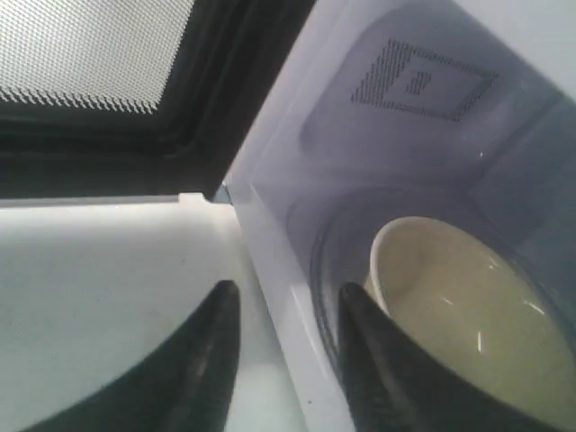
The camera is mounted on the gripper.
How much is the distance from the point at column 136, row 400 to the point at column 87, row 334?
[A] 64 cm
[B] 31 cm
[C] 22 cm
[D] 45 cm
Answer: C
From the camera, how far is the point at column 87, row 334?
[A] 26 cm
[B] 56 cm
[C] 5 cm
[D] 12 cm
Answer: A
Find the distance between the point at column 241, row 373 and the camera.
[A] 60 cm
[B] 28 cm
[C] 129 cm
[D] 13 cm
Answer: B
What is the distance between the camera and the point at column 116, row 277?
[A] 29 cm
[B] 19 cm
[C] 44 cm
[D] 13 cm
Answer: A
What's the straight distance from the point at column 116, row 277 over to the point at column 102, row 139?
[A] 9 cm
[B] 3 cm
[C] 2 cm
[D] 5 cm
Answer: A
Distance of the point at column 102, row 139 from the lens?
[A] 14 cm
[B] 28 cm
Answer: B
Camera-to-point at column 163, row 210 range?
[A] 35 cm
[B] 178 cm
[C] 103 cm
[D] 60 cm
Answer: A
